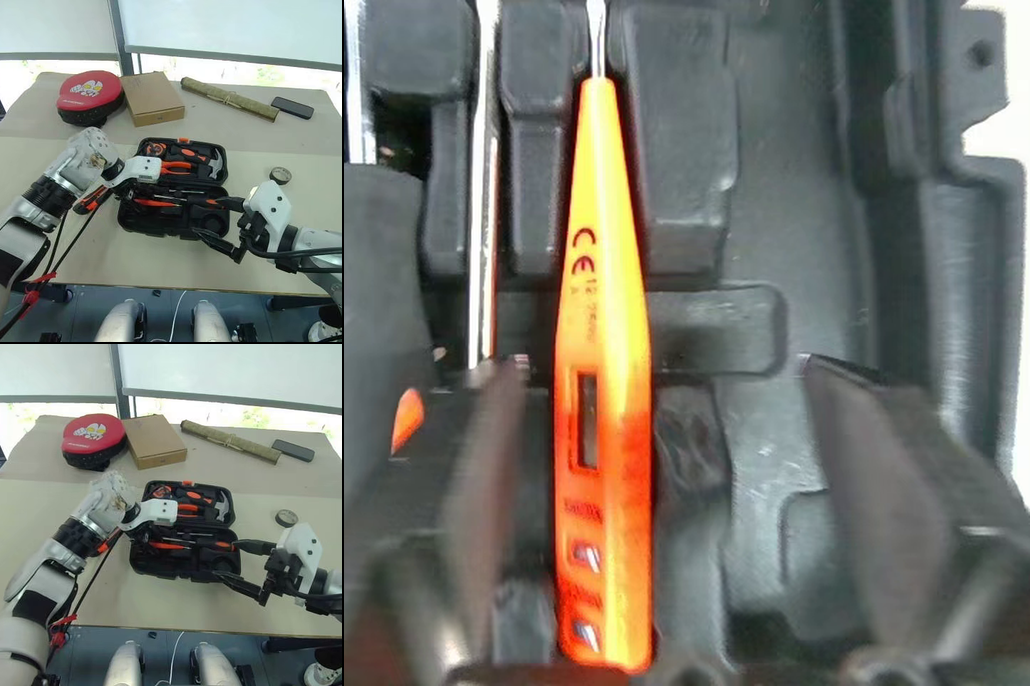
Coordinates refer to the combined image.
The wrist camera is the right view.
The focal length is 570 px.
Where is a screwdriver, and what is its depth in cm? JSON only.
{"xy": [360, 357], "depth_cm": 9.4}
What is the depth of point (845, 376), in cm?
9.0
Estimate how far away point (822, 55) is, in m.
0.119
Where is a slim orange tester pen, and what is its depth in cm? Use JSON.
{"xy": [604, 400], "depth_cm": 9.6}
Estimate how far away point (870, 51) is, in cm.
11.3
